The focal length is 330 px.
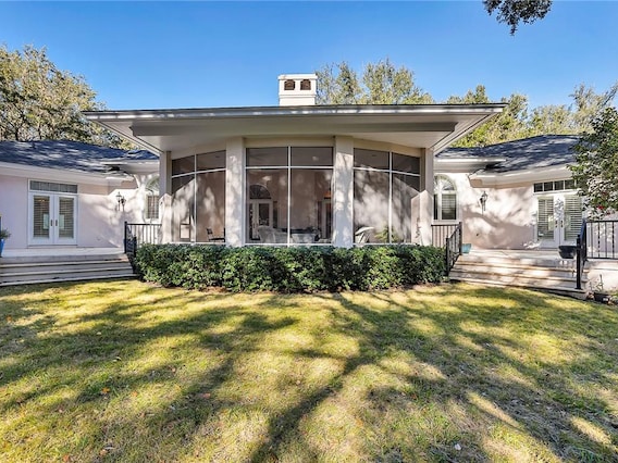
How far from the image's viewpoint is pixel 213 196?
9245mm

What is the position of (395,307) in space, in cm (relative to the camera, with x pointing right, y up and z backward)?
(151, -132, -575)

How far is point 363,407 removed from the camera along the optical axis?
2.59 metres

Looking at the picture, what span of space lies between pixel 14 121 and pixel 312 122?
2423cm

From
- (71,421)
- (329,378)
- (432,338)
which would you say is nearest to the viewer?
(71,421)

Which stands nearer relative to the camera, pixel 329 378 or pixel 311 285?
pixel 329 378

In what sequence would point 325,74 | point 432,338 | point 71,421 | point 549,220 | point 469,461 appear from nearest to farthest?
point 469,461, point 71,421, point 432,338, point 549,220, point 325,74

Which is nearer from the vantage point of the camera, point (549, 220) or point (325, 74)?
point (549, 220)

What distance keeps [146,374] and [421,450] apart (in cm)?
247

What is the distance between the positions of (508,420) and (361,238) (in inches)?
249

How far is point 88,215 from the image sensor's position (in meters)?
12.8

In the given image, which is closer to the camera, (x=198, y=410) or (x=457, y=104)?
(x=198, y=410)

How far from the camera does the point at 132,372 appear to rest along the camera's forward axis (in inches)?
124

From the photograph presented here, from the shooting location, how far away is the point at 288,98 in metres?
10.9

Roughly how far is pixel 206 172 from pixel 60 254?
4259mm

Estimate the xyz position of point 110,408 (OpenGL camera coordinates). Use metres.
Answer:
(-1.52, -1.36, -2.54)

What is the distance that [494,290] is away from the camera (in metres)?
7.11

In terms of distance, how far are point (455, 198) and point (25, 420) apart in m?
13.2

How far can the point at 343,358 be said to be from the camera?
3.55 m

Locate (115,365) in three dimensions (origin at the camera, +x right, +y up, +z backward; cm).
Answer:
(-193, -134, -330)

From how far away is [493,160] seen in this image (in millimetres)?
11656

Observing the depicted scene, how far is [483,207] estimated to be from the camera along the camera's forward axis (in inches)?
496

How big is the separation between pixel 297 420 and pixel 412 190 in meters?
8.13
